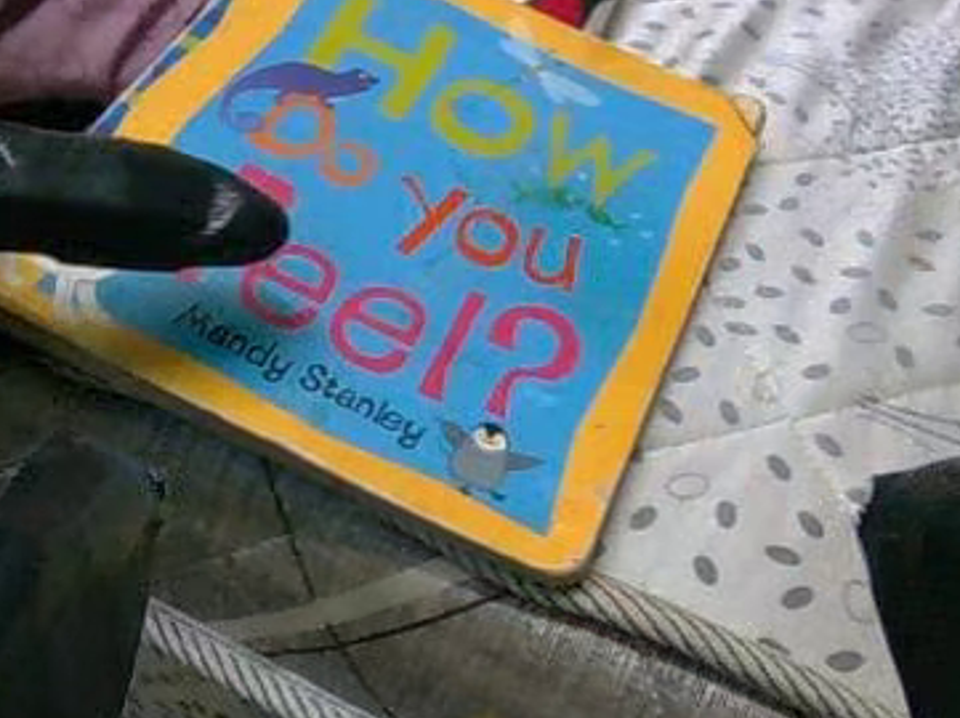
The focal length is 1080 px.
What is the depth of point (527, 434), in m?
0.26
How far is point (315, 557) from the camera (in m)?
0.27
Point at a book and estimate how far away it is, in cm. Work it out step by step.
Pixel: (509, 192)
Edges: (118, 104), (669, 350)
Apparent span = sqrt((669 - 118)**2 + (350 - 104)**2) = 603 px
Actual span ~ 16.8 cm
Distance from the camera = focal length * actual span / apparent span = 1080 * 16.8 / 603 = 30.1 cm
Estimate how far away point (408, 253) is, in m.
0.29
